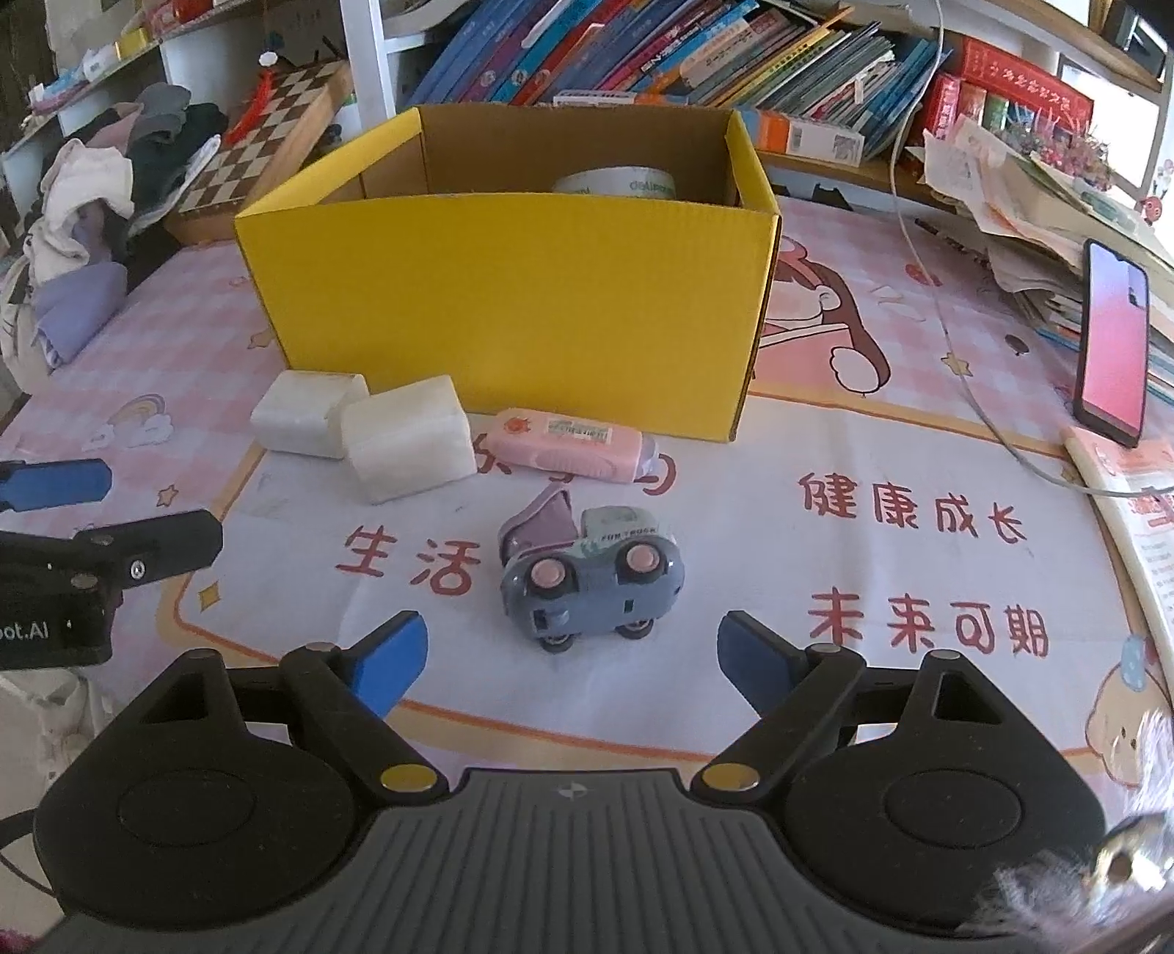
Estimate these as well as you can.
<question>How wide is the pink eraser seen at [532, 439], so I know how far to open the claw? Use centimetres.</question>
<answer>2.4 cm</answer>
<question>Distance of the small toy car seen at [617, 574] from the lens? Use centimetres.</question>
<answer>16.7 cm</answer>
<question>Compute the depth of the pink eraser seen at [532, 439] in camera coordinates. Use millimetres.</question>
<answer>233 mm</answer>
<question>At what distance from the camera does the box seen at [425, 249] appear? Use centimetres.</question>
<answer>19.8 cm</answer>
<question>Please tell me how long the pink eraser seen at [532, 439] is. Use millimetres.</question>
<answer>73 mm</answer>
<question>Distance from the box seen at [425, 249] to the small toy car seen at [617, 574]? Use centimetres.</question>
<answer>14.4 cm</answer>
